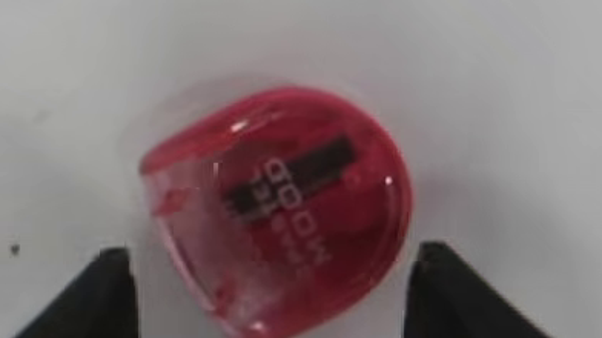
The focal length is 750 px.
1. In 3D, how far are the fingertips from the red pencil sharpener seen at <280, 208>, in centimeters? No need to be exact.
1 centimeter
